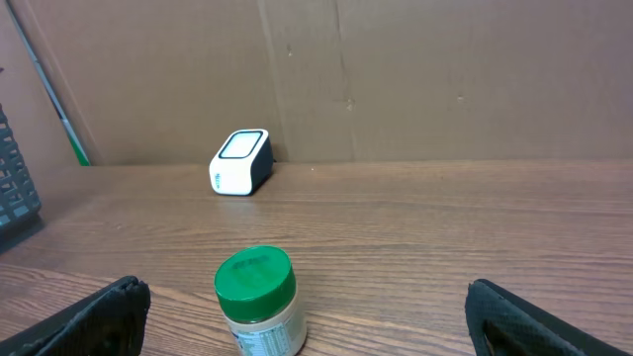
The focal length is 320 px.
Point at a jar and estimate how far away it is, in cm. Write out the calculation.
Location: (255, 283)
Opposite edges: (224, 313), (298, 295)
Size in pixels = sqrt((298 - 224)**2 + (313 - 295)**2) = 76 px
Physical size ~ 6.0 cm
Distance from the camera = focal length * physical size / size in pixels = 320 * 6.0 / 76 = 25.3 cm
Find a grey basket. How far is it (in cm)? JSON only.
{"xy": [21, 204], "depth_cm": 54.8}
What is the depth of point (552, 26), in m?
0.46
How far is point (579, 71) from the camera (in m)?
0.47
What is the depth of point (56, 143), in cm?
93.1
